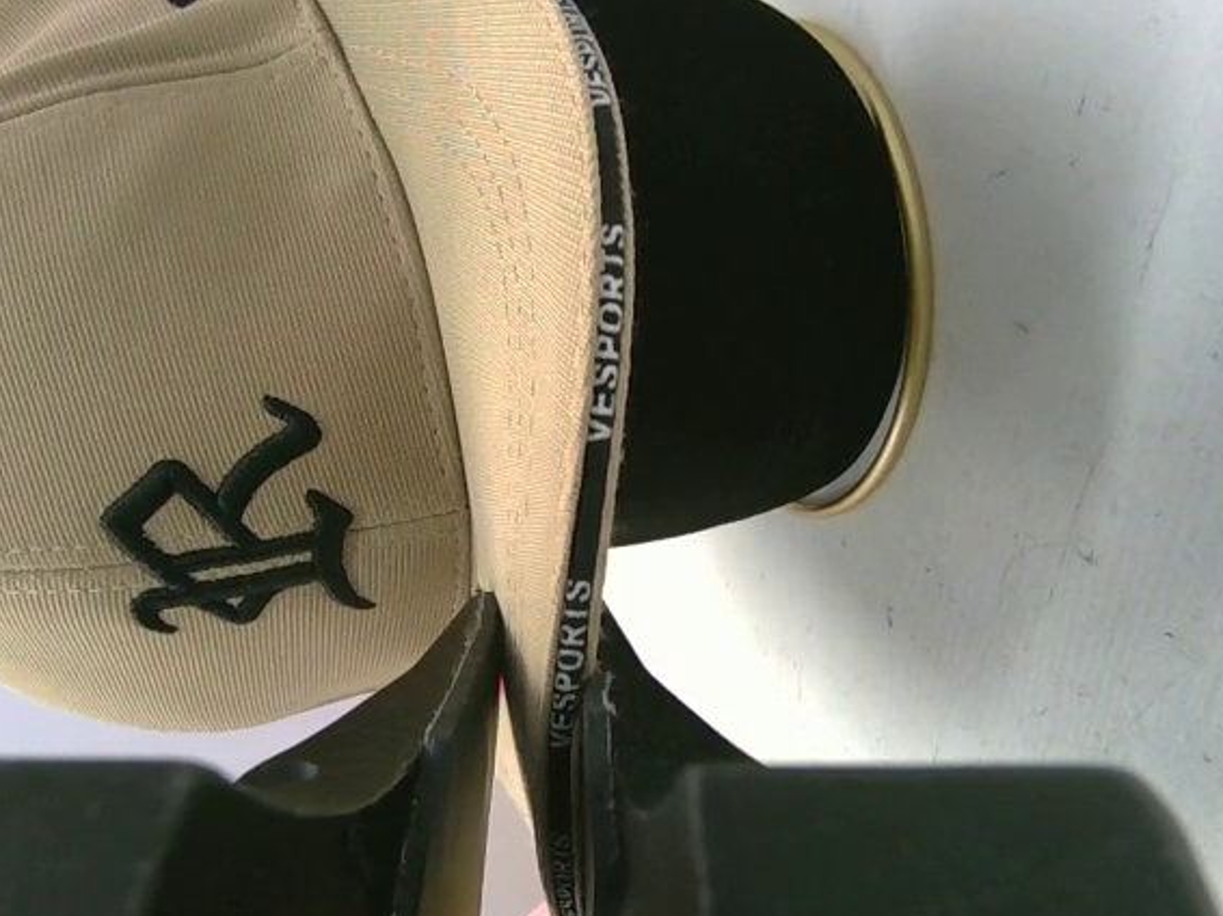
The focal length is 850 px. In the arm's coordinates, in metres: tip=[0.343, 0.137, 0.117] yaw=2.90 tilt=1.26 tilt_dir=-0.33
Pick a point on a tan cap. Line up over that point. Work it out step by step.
Tan cap: at (152, 320)
Where the gripper would land: (1047, 496)
Offset right in the image ≈ -0.055 m
Offset up in the image ≈ 0.038 m
Image right, in the arm's axes = (cos(yaw), sin(yaw)) = (cos(2.90), sin(2.90)) = (-0.971, 0.239)
Image up, in the arm's axes = (-sin(yaw), cos(yaw)) = (-0.239, -0.971)
Move = offset right * image right + offset up * image up = -0.055 * (-0.971, 0.239) + 0.038 * (-0.239, -0.971) = (0.044, -0.050) m
Goal = tip + move = (0.343, 0.137) + (0.044, -0.050) = (0.387, 0.087) m
Length of the move = sqrt(0.044^2 + (-0.050)^2) = 0.067 m
Lined up before the move (within 0.02 m)? 0.067 >= 0.02, so no
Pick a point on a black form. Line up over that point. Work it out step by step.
Black form: at (755, 256)
Where the gripper would land: (1047, 496)
Offset right in the image ≈ -0.060 m
Offset up in the image ≈ 0.030 m
Image right, in the arm's axes = (cos(yaw), sin(yaw)) = (cos(2.90), sin(2.90)) = (-0.971, 0.239)
Image up, in the arm's axes = (-sin(yaw), cos(yaw)) = (-0.239, -0.971)
Move = offset right * image right + offset up * image up = -0.060 * (-0.971, 0.239) + 0.030 * (-0.239, -0.971) = (0.051, -0.043) m
Goal = tip + move = (0.343, 0.137) + (0.051, -0.043) = (0.394, 0.094) m
Length of the move = sqrt(0.051^2 + (-0.043)^2) = 0.067 m
Lined up before the move (within 0.02 m)? 0.067 >= 0.02, so no
